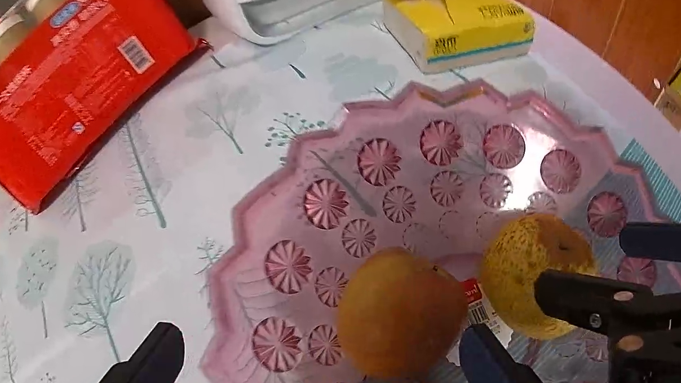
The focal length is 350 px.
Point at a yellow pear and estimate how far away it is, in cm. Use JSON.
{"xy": [402, 307], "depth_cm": 14.4}
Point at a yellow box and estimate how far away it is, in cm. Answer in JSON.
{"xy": [446, 30], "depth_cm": 25.1}
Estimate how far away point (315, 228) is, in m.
0.20
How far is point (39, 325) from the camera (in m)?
0.25
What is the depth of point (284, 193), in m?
0.19
